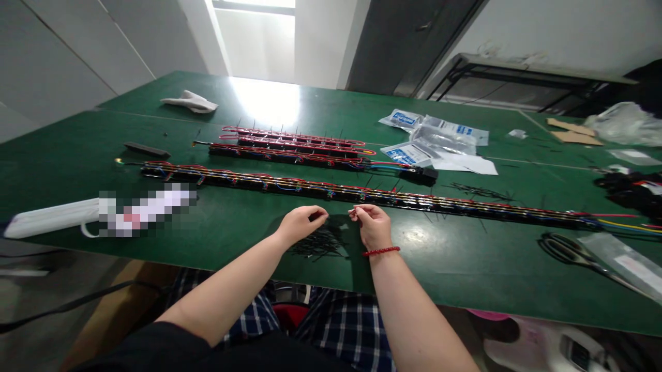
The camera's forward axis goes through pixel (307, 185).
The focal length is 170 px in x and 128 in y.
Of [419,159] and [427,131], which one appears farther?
[427,131]

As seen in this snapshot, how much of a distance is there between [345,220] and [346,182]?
0.515 feet

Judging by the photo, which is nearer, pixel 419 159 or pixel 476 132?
pixel 419 159

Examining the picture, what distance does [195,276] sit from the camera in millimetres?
384

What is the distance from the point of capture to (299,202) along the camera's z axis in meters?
0.449

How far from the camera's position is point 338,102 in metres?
0.884

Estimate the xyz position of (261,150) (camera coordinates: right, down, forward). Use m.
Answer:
(-0.149, -0.150, 0.536)

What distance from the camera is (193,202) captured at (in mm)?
433

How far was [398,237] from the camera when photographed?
0.396 metres

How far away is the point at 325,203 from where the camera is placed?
1.455ft

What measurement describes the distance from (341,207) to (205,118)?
0.761 metres

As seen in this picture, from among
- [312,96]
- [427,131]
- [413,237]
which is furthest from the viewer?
[312,96]

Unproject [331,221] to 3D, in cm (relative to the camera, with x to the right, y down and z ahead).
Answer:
(5.9, 11.9, 40.5)

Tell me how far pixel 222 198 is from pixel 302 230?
0.255 meters

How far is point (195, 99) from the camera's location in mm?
751

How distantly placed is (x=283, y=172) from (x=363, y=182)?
25.0 centimetres

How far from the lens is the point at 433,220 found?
1.406 ft

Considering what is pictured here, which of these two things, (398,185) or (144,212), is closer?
(144,212)

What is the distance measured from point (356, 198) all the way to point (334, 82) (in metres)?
3.060

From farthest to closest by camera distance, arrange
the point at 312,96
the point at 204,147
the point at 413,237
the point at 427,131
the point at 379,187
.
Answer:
the point at 312,96 → the point at 427,131 → the point at 204,147 → the point at 379,187 → the point at 413,237

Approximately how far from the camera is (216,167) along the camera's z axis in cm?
51.3

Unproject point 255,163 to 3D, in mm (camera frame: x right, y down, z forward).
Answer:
(-169, -93, 538)

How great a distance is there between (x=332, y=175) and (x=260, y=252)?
34.1cm
